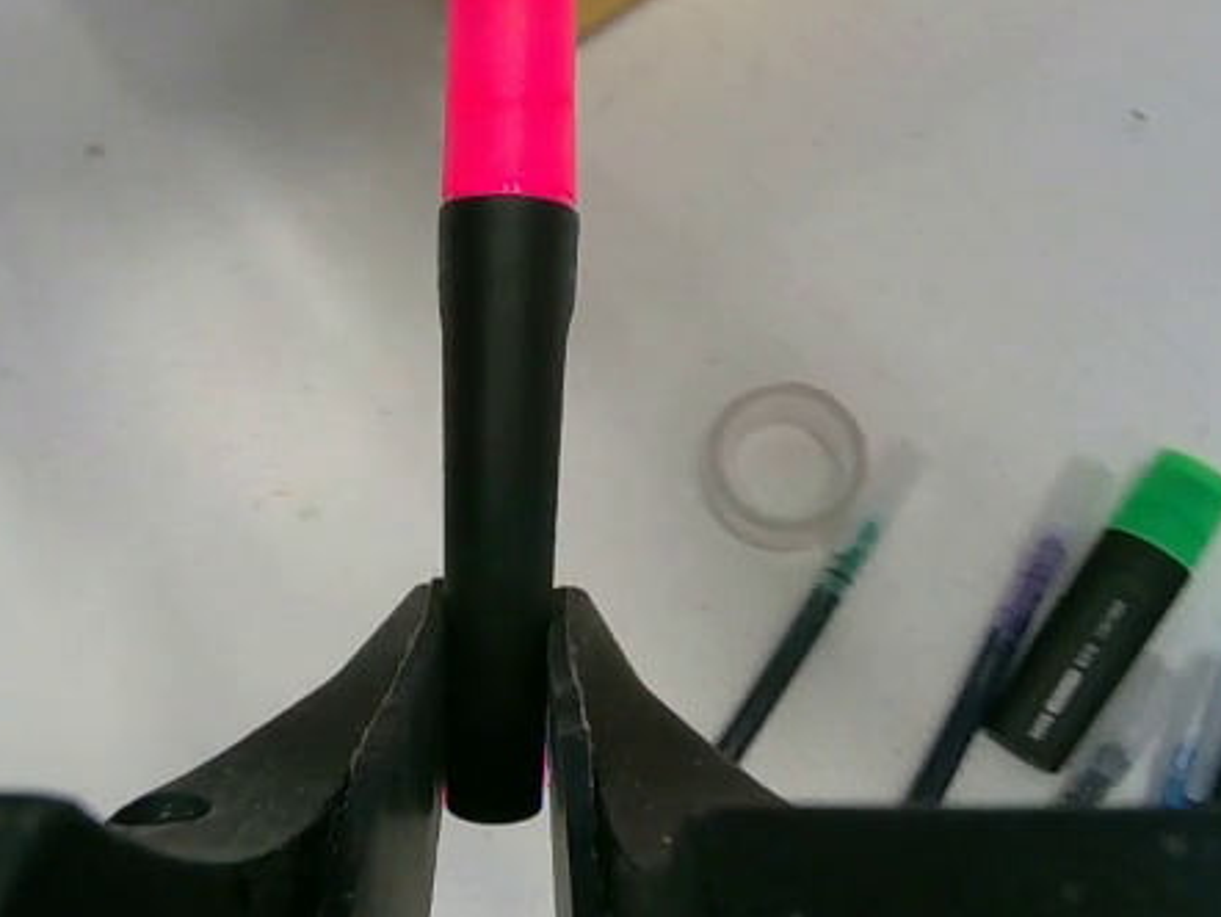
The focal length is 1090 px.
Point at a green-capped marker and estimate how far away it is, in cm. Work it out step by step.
Pixel: (1175, 506)
Edges: (1018, 756), (1203, 464)
Size in pixels = sqrt((1203 - 1018)**2 + (756 - 464)**2) = 346 px
Real size ~ 10.6 cm
Distance = focal length * real size / size in pixels = 1090 * 10.6 / 346 = 33.4 cm
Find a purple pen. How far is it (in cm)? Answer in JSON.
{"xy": [1073, 506], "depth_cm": 34.1}
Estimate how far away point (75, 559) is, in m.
0.384
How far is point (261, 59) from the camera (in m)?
0.462
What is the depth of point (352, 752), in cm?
8.8
